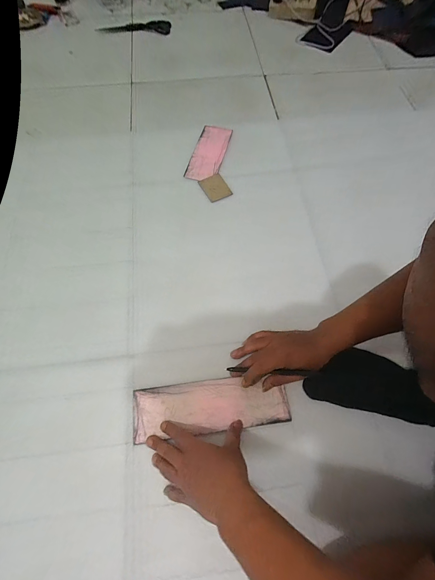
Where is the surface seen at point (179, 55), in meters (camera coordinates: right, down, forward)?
(-0.118, -0.731, 0.837)

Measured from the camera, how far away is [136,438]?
0.420 metres

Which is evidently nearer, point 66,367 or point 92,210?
point 66,367

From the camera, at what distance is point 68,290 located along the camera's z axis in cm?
51.6

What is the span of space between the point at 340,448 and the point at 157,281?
0.421m

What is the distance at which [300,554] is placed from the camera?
0.231 metres

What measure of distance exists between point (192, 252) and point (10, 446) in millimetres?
443

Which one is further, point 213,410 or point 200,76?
point 200,76

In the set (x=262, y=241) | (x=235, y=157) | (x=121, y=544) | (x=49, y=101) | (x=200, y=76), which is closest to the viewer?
(x=121, y=544)

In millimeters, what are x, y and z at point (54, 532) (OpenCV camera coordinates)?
(-232, 346, 384)

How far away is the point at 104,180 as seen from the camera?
63.1 cm

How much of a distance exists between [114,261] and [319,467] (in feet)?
1.655

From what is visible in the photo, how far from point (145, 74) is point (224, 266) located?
2.260 ft

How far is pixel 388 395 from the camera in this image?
42.4 centimetres

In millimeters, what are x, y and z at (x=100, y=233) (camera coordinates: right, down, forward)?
(-247, -120, 567)

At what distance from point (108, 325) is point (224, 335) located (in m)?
0.218

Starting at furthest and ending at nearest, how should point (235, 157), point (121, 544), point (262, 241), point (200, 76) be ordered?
point (200, 76), point (235, 157), point (262, 241), point (121, 544)

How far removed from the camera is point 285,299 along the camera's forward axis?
1.727ft

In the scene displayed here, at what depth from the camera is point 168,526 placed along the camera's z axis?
1.236 ft

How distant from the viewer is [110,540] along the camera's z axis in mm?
376

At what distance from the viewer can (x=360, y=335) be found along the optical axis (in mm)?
398

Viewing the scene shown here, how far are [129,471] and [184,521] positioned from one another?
104 mm

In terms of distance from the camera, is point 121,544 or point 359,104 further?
point 359,104
